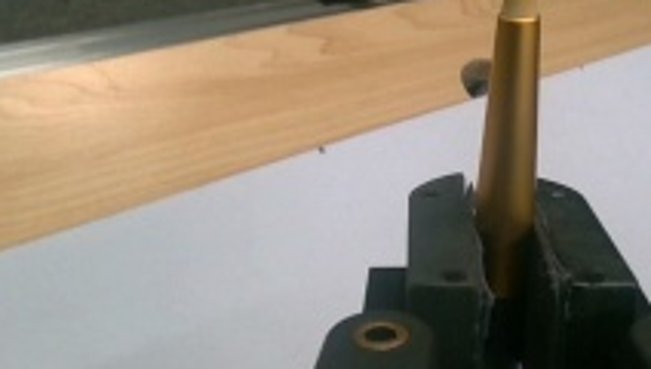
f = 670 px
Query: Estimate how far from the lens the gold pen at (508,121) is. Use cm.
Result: 9
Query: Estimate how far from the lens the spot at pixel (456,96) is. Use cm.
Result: 41
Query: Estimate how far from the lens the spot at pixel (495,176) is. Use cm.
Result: 9
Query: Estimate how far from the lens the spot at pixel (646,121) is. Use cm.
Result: 40
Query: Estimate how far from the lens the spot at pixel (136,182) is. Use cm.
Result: 31
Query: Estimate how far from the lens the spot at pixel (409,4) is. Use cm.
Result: 45
